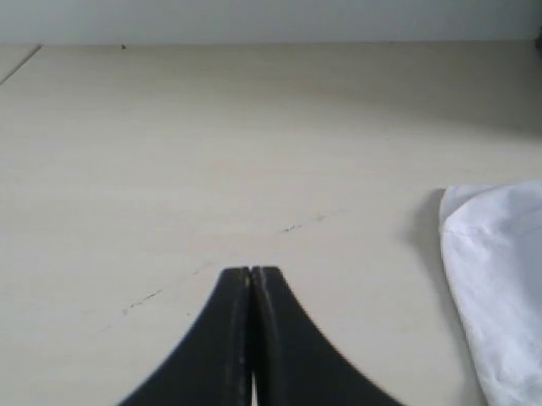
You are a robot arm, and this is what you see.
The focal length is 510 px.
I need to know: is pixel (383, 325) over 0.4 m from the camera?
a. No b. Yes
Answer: a
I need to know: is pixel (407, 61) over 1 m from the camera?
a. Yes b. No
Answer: b
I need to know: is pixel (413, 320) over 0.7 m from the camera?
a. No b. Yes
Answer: a
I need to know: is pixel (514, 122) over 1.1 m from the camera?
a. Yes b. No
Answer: b
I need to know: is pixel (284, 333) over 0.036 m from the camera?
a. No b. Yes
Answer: b
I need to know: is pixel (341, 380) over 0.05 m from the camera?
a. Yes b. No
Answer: a
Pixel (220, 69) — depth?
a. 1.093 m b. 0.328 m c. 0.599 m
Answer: c
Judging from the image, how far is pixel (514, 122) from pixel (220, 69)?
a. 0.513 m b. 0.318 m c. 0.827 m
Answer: b
